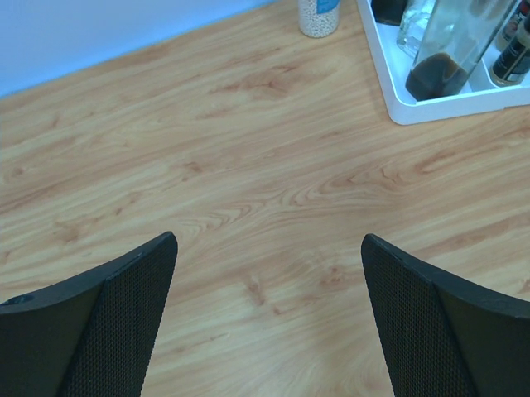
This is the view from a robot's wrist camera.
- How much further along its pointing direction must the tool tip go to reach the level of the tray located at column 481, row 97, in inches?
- That'd be 9.7 inches.
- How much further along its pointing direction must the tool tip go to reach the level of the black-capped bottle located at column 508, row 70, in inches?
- That'd be 10.9 inches.
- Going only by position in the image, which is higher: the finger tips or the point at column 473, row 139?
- In the image, the point at column 473, row 139 appears higher than the finger tips.
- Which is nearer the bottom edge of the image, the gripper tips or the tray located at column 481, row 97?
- The gripper tips are closer to the bottom edge than the tray located at column 481, row 97.
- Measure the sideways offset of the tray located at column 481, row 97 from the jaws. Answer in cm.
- Estimate: 24.1 centimeters to the right.
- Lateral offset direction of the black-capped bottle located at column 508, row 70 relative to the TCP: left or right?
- Right, judging by the image.
